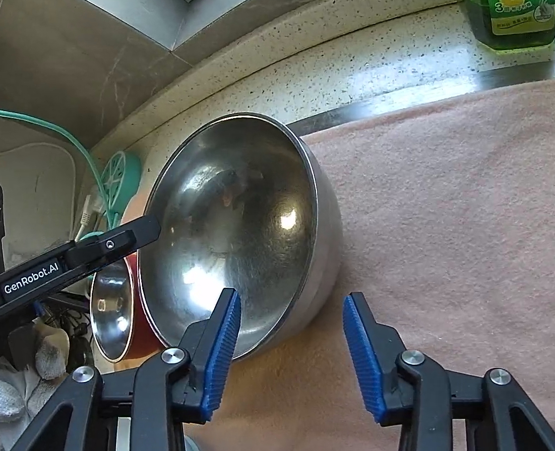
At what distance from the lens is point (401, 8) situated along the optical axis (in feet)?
0.727

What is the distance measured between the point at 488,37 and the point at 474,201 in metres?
0.145

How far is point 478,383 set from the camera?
0.066m

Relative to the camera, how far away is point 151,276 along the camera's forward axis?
0.199m

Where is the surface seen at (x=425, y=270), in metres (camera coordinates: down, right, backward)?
(0.026, 0.083, -0.156)

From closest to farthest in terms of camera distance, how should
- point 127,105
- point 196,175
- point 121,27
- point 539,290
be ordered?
1. point 539,290
2. point 196,175
3. point 121,27
4. point 127,105

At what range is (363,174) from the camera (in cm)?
19.4

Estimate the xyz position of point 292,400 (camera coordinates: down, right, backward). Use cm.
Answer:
(12.0, 0.9, -18.5)

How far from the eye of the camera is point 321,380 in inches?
6.94

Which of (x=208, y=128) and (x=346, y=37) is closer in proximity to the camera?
(x=208, y=128)

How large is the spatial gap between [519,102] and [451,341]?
15.1 centimetres

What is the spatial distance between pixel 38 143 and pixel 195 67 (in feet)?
1.246

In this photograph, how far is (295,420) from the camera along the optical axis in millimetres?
181

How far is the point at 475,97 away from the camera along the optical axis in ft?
0.507

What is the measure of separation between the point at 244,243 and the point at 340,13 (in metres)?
0.237

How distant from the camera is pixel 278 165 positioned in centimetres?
17.6

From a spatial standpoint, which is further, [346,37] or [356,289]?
[346,37]

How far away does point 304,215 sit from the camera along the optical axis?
169 mm

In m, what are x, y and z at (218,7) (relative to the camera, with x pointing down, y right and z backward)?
(-0.243, -0.068, -0.275)

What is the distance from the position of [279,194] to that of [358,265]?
0.211 ft

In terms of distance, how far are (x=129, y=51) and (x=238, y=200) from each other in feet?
0.893

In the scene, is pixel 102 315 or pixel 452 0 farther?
pixel 102 315

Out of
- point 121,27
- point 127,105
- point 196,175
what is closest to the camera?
point 196,175
